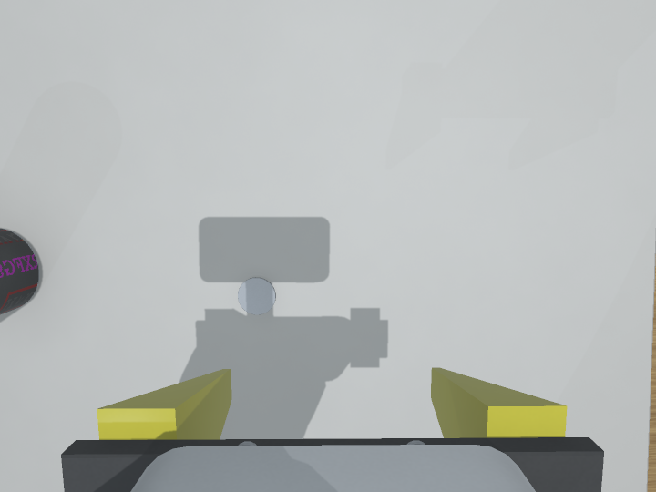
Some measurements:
point 80,25 depth (from camera): 0.25 m
depth at point 342,244: 0.26 m
range to point 538,271: 0.26 m
the coin at 256,295 camera distance: 0.27 m
depth to point 246,13: 0.25 m
point 290,338 depth from viewpoint: 0.27 m
point 458,314 camera depth: 0.27 m
viewer distance to point 252,184: 0.26 m
